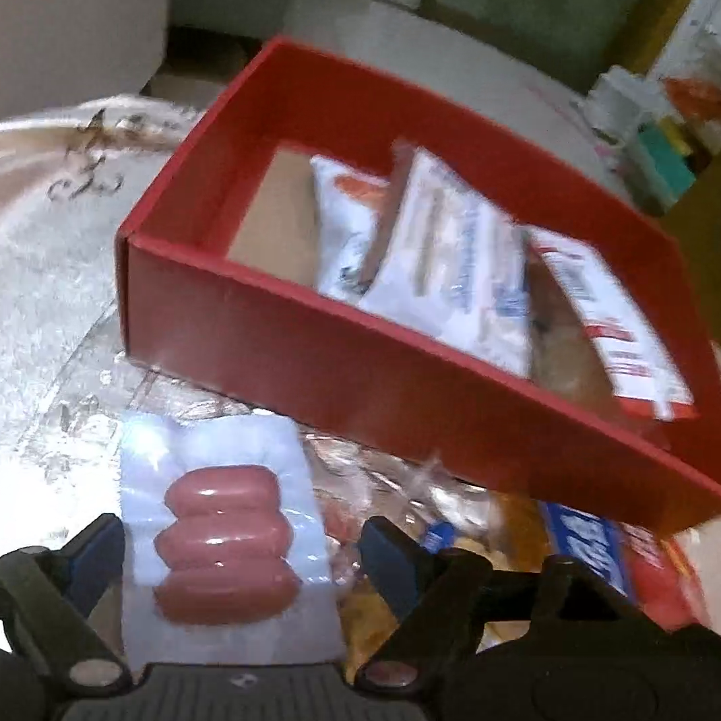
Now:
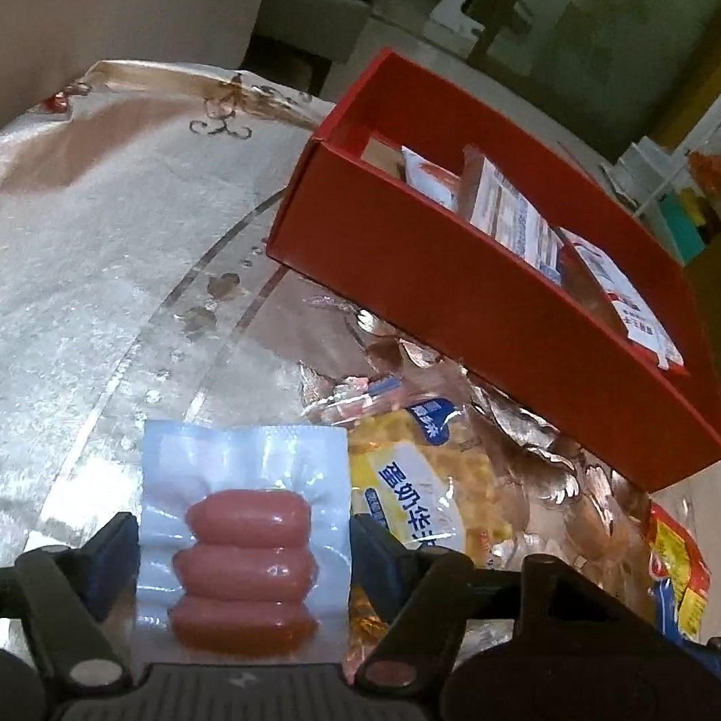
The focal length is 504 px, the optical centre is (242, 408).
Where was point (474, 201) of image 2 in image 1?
[392, 228]
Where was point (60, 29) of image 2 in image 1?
out of view
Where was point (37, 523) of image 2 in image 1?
out of view
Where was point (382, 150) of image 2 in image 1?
[292, 164]
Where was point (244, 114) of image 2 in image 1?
[117, 156]
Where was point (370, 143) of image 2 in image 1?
[277, 157]
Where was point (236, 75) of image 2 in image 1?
[98, 111]
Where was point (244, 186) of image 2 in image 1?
[108, 263]
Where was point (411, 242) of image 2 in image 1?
[286, 340]
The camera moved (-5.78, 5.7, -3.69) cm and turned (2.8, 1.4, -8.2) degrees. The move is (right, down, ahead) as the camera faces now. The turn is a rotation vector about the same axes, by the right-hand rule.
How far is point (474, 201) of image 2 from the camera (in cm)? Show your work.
Same point in image 1: (392, 228)
Lens distortion: too large to triangulate
Depth by eye ≈ 23.9 cm
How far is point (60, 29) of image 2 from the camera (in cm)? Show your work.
Same point in image 1: out of view, so can't triangulate
Depth by eye ≈ 21.3 cm
